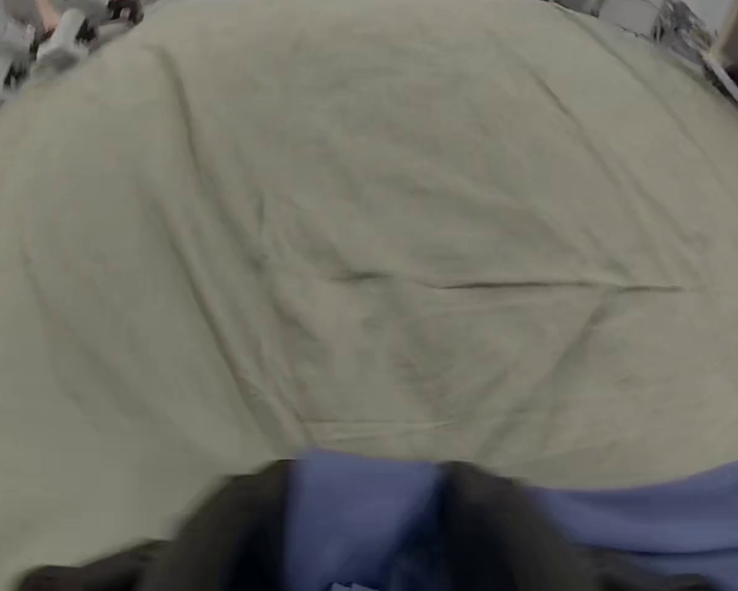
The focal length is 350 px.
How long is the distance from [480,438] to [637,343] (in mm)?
87

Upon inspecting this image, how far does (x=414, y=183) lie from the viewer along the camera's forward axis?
0.163 m

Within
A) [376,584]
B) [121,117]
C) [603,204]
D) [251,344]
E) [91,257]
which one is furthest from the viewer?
[121,117]

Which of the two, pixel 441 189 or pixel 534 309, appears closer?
pixel 534 309

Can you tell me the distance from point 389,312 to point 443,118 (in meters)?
0.140

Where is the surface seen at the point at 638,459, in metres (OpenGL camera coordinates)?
(0.104, -0.061, -0.097)

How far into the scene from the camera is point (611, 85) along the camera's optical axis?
274 mm

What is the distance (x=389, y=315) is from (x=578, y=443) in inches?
3.33

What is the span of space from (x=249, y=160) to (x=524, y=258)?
0.145m

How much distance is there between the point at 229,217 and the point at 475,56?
0.878ft

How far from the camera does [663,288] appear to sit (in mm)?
138

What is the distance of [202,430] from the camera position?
0.340ft

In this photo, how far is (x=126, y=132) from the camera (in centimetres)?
19.8

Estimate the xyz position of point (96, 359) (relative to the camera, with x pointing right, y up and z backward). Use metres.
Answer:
(-0.114, -0.025, -0.115)

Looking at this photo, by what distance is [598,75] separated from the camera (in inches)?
11.16

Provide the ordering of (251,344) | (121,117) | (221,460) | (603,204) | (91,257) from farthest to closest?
(121,117)
(603,204)
(91,257)
(251,344)
(221,460)

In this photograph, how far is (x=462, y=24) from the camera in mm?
320

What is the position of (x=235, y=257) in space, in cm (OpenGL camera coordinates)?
(-5.6, 1.6, -13.9)

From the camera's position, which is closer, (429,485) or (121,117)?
(429,485)

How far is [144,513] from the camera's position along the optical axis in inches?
3.45

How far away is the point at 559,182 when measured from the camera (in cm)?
17.2

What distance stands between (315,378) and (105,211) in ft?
0.512

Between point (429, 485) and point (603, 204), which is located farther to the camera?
point (603, 204)
